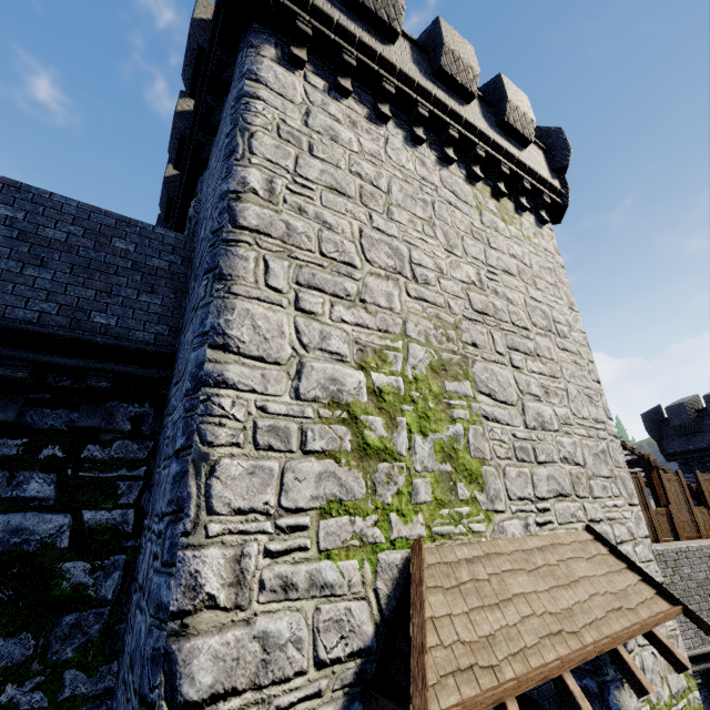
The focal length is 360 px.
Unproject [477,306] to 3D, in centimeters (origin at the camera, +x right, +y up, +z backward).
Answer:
(250, 98, -723)

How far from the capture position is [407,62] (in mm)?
8336

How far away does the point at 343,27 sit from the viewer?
7.16 m

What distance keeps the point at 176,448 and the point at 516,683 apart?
4.27m

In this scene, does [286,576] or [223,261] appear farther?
[223,261]

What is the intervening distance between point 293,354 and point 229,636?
2879 millimetres

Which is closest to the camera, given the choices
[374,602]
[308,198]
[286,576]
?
[286,576]

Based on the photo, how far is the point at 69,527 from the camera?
5043 millimetres

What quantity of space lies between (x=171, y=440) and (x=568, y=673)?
5.41 metres

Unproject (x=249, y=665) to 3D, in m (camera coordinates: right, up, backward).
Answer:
(-0.95, -2.77, -3.18)

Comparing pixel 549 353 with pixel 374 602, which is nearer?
pixel 374 602

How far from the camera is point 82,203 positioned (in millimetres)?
6176

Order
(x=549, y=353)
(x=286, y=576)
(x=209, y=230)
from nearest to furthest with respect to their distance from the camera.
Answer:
(x=286, y=576) → (x=209, y=230) → (x=549, y=353)

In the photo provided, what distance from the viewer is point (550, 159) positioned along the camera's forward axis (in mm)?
11609

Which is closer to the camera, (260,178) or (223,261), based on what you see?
(223,261)

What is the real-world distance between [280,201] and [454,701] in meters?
6.21

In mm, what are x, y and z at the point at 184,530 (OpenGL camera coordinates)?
(-1607, -1659, -3350)

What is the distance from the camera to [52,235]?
5.75m

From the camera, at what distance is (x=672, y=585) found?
10.3 m

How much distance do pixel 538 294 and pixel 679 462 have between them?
2217cm

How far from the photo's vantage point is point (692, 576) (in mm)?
10594

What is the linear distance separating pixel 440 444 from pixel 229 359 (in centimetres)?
330

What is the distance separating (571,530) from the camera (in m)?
6.36
